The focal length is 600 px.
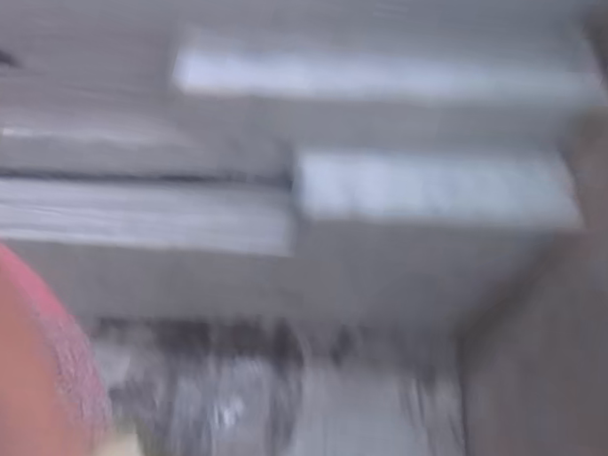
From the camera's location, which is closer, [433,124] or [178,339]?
[433,124]

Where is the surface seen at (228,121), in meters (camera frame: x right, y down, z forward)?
(-0.101, -0.144, 0.809)

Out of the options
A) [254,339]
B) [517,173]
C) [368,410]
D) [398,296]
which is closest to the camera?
[517,173]

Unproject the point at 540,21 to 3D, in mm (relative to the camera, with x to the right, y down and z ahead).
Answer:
(278, -242, 707)

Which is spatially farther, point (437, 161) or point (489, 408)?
point (489, 408)

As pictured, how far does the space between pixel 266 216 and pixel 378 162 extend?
7.17 inches

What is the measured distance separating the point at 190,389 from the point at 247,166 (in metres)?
0.454

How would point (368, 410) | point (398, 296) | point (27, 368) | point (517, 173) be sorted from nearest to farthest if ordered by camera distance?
point (27, 368), point (517, 173), point (398, 296), point (368, 410)

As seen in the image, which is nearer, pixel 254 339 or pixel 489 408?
pixel 489 408

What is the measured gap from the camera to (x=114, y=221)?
859mm

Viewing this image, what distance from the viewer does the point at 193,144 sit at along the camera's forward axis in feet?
2.687

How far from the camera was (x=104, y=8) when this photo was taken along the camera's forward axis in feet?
2.398

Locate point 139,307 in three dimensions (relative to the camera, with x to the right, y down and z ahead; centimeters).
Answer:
(-28.8, 13.9, 105.6)

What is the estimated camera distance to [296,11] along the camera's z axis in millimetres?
711

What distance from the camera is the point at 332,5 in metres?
0.702

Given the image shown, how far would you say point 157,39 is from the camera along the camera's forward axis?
0.758m

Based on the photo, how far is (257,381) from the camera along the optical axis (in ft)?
3.508

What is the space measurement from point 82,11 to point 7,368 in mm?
585

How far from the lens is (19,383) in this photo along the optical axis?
0.898 ft

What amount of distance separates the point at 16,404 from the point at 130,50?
1.971ft

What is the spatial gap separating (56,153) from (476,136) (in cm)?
57.8

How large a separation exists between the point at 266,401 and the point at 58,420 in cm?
81.0

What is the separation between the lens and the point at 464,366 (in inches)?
38.46
